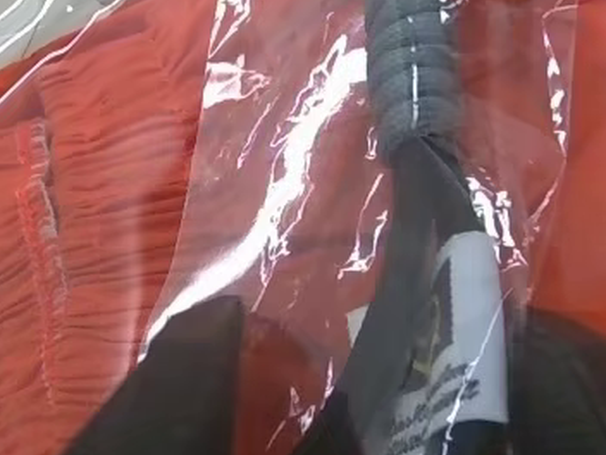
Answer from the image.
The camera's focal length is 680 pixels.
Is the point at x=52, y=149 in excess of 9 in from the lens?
No

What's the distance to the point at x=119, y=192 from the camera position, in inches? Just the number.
4.9

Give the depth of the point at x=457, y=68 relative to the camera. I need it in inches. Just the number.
4.2

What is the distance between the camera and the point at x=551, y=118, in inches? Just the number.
4.0

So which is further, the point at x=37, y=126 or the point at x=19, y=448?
point at x=37, y=126

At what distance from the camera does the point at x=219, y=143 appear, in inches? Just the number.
4.8

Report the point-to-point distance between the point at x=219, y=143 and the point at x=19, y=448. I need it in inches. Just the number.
2.4

